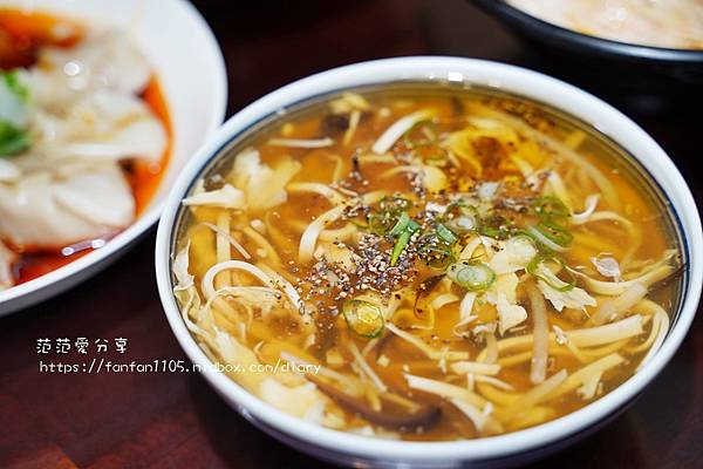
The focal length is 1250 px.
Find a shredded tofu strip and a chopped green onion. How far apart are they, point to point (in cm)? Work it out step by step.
Shredded tofu strip: at (577, 337), depth ~ 35.7 cm
Chopped green onion: at (471, 276), depth ~ 36.8 cm
Gap across the image ~ 3.4 cm
Depth gap = 36.8 - 35.7 = 1.1 cm
Distance = sqrt(gap across the image**2 + depth gap**2) = sqrt(3.4**2 + 1.1**2) = 3.6 cm
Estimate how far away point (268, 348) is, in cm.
35.7
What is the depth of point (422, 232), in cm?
38.4
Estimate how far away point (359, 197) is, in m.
0.40
